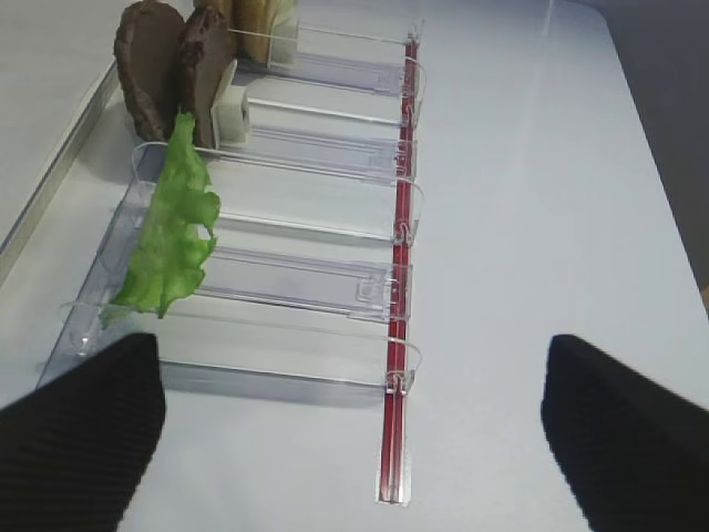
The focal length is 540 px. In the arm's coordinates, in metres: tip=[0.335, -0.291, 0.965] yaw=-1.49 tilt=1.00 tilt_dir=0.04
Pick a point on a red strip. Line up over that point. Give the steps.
Red strip: pixel (398, 334)
Where the gripper would land: (330, 525)
Error right in the image ~ 0.037 m
Error up in the image ~ 0.101 m
Image right, in the arm's axes = (cos(yaw), sin(yaw)) = (cos(-1.49), sin(-1.49)) = (0.081, -0.997)
Image up, in the arm's axes = (-sin(yaw), cos(yaw)) = (0.997, 0.081)
Move = error right * image right + error up * image up = 0.037 * (0.081, -0.997) + 0.101 * (0.997, 0.081) = (0.104, -0.029) m
Goal = tip + move = (0.335, -0.291) + (0.104, -0.029) = (0.439, -0.320) m
Length of the move = sqrt(0.104**2 + (-0.029)**2) = 0.108 m
Lined up before the move (within 0.02 m)? 0.108 >= 0.02, so no
